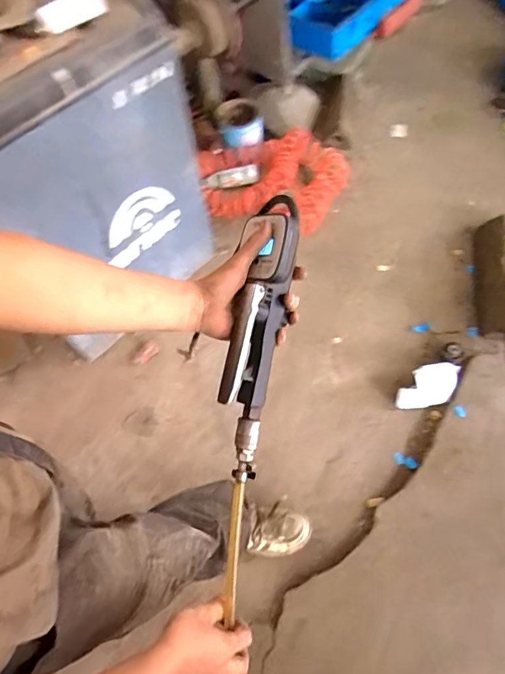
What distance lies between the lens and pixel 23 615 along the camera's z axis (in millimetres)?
420

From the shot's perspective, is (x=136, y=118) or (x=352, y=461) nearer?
(x=136, y=118)

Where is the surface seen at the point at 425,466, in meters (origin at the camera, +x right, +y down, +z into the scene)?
(0.452, 0.337, 1.209)

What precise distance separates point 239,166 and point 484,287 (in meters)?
0.937

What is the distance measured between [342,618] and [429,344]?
2.571 ft

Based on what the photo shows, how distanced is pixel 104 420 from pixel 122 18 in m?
0.979

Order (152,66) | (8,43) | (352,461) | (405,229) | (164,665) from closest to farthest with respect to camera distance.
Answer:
(164,665)
(8,43)
(152,66)
(352,461)
(405,229)

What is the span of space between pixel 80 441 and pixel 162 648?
0.907 meters

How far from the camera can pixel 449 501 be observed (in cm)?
116.2

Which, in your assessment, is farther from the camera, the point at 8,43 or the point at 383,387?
the point at 383,387

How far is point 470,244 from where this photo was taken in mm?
1562

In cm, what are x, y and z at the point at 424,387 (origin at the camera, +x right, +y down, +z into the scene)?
(48.7, 14.2, 130.3)

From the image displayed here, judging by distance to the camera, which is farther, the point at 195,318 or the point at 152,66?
the point at 152,66

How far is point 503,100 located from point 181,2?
1.604m

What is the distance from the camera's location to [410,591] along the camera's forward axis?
1095mm

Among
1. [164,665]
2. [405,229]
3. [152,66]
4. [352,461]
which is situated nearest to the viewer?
[164,665]

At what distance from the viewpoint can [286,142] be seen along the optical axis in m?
1.699

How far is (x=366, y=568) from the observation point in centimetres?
112.5

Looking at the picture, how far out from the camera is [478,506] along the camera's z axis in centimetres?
114.8

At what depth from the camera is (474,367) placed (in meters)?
1.333

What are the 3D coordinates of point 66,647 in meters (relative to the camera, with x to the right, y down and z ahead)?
(-0.198, 0.330, 0.500)

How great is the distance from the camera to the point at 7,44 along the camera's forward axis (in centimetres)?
83.6

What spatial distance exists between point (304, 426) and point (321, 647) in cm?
51.3
